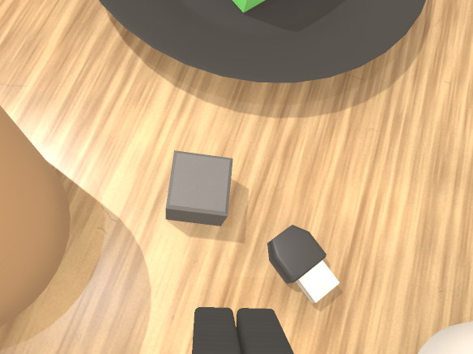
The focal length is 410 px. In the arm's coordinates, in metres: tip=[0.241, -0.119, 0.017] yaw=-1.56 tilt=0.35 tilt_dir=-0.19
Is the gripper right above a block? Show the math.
Block: pixel (199, 188)
Going straight down, the gripper lands at: (215, 338)
Gap right in the picture ~ -0.009 m
Gap up in the picture ~ 0.052 m
Picture right, in the arm's axes = (cos(yaw), sin(yaw)) = (cos(-1.56), sin(-1.56)) = (0.011, -1.000)
Picture up, in the arm's axes = (-sin(yaw), cos(yaw)) = (1.000, 0.011)
Move = gap right * picture right + gap up * picture up = -0.009 * (0.011, -1.000) + 0.052 * (1.000, 0.011) = (0.052, 0.010) m
Target = tip + move = (0.241, -0.119) + (0.052, 0.010) = (0.293, -0.109) m
Distance to move = sqrt(0.052**2 + 0.010**2) = 0.053 m
Lined up (within 0.02 m)? 0.053 >= 0.02, so no
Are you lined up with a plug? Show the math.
Plug: pixel (301, 262)
Going straight down, the gripper lands at: (215, 338)
Gap right in the picture ~ 0.031 m
Gap up in the picture ~ 0.029 m
Picture right, in the arm's axes = (cos(yaw), sin(yaw)) = (cos(-1.56), sin(-1.56)) = (0.011, -1.000)
Picture up, in the arm's axes = (-sin(yaw), cos(yaw)) = (1.000, 0.011)
Move = gap right * picture right + gap up * picture up = 0.031 * (0.011, -1.000) + 0.029 * (1.000, 0.011) = (0.029, -0.031) m
Target = tip + move = (0.241, -0.119) + (0.029, -0.031) = (0.270, -0.150) m
Distance to move = sqrt(0.029**2 + (-0.031)**2) = 0.042 m
Lined up (within 0.02 m)? 0.042 >= 0.02, so no
